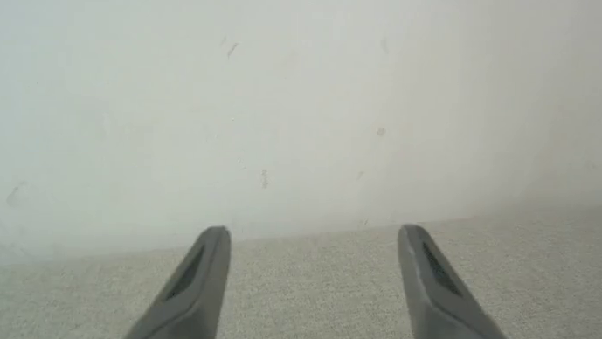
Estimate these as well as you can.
- Would you say the surface at <134, 280> is behind the white wall @ <210, 47>, depth-wise, from the camera's view?
A. No
B. Yes
- A
- For this image, determine the depth of the surface at <174, 114>.
A. 0.846 m
B. 0.178 m
C. 0.388 m
- C
- Can you tell if the surface at <339, 134> is closer to the camera than the surface at <76, 75>?
A. No
B. Yes
- A
- What's the depth to the surface at <40, 259>?
A. 0.300 m
B. 0.588 m
C. 0.420 m
D. 0.214 m
- C
- Check: the surface at <410, 200> nearer than 0.7 m to camera?
A. No
B. Yes
- B
- the depth at the surface at <320, 98>?
A. 0.103 m
B. 0.052 m
C. 0.206 m
D. 0.411 m
- D
- Based on this photo, what's the distance between the white wall @ <210, 47> and the surface at <339, 134>?
A. 0.068 m
B. 0.148 m
C. 0.031 m
- B
